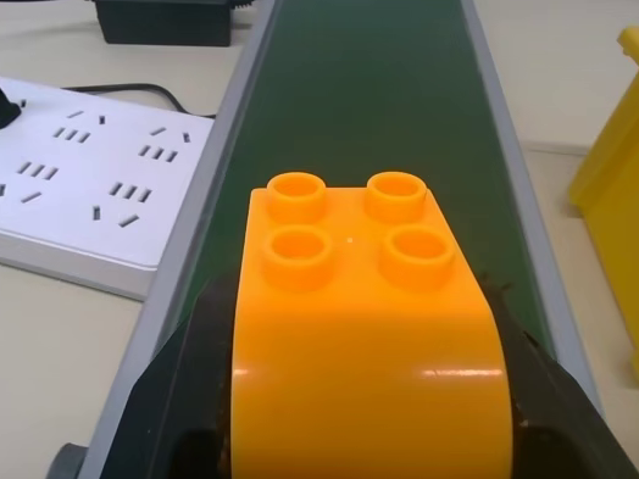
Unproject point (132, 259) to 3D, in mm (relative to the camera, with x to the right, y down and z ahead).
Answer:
(-67, 7, 169)

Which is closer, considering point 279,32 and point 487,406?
point 487,406

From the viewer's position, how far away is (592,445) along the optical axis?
0.06m

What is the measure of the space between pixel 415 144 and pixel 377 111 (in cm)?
2.2

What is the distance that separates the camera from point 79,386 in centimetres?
15.8

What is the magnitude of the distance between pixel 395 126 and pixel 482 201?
1.68 inches

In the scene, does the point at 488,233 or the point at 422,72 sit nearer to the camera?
the point at 488,233

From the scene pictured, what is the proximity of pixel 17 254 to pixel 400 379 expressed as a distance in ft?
0.57

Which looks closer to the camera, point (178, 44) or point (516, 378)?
point (516, 378)

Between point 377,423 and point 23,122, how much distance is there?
229 mm

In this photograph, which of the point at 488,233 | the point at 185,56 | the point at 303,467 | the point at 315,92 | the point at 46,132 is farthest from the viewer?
the point at 185,56

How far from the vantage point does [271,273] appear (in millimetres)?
65

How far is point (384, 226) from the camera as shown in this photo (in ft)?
0.26

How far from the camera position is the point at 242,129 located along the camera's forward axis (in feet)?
0.54

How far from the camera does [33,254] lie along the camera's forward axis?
0.18 metres

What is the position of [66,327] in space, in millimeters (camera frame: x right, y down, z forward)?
(-94, 33, 173)

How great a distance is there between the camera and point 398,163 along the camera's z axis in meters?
0.16

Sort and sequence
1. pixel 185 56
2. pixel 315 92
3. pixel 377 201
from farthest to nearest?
pixel 185 56 → pixel 315 92 → pixel 377 201

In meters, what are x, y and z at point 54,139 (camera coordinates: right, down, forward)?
(-0.120, -0.045, 0.210)

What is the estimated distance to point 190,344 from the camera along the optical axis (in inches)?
2.60

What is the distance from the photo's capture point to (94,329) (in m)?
0.17

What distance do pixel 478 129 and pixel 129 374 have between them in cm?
13.6

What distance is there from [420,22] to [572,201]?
0.11 metres
